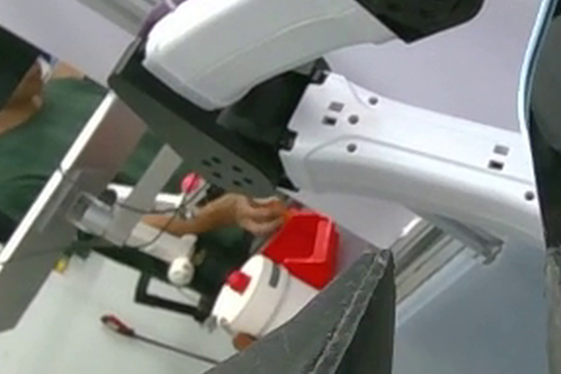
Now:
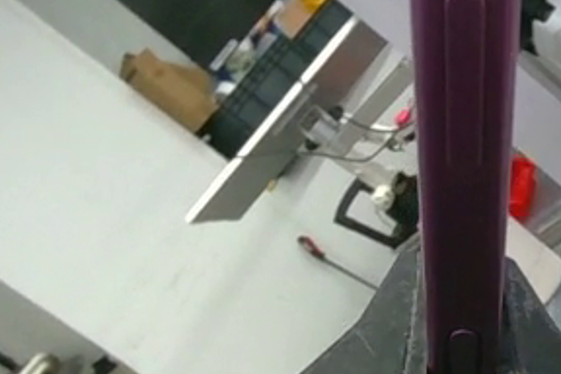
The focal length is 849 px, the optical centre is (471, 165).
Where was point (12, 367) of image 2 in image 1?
out of view
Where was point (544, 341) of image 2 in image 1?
on the gripper
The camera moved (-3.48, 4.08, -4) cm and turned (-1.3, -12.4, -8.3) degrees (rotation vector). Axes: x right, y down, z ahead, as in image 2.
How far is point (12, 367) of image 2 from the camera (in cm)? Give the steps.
Match in image 1: out of view, so can't triangulate
Depth by eye ≈ 253.2 cm
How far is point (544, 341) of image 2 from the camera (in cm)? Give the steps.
Match in image 1: it moves with the camera, so can't triangulate
Depth by eye ≈ 9.9 cm
